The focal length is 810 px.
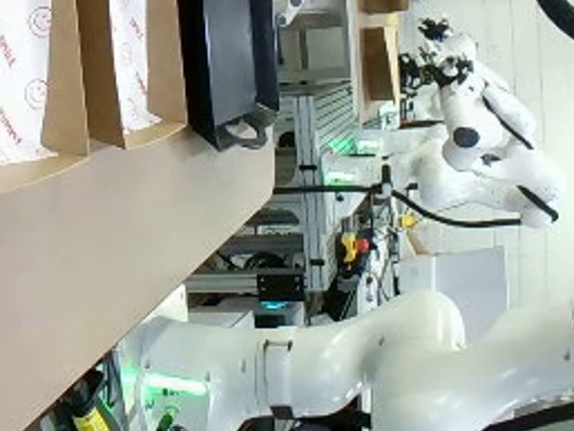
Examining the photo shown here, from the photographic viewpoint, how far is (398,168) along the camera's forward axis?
9.225 ft

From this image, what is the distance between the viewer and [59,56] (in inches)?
18.91

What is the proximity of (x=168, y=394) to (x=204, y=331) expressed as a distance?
93 millimetres

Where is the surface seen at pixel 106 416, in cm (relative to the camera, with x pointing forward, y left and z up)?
(81.4, 18.8, -21.0)

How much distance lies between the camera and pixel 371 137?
2.981 m

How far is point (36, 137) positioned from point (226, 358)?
1.846 feet

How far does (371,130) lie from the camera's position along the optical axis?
3.029 meters

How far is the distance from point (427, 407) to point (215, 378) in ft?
0.850

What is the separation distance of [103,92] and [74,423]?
1.274ft

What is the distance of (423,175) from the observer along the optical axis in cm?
275.7

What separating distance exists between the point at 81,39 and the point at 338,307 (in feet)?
7.340

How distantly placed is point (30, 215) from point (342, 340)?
1.902 feet

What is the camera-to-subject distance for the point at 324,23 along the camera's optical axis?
108.64 inches

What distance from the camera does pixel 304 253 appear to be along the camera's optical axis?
250.3cm

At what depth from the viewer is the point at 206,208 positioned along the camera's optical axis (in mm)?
816

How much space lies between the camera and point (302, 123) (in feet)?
7.695

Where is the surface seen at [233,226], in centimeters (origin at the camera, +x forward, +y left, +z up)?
(90.5, 6.0, -1.2)

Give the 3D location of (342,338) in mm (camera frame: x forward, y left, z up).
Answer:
(996, -70, -152)
